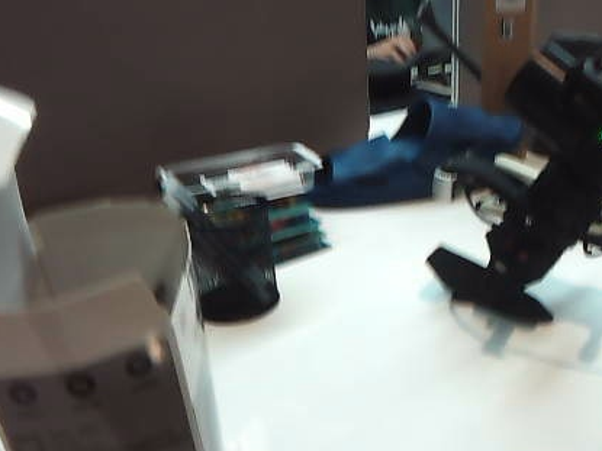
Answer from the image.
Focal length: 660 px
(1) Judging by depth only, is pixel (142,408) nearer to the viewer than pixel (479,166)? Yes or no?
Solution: yes
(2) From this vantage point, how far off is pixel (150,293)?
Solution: 284 millimetres
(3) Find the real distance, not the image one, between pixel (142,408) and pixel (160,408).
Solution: 7 millimetres
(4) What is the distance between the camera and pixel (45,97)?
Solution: 767 millimetres
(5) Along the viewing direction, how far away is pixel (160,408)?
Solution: 302 millimetres
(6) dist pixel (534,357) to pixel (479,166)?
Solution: 169 millimetres
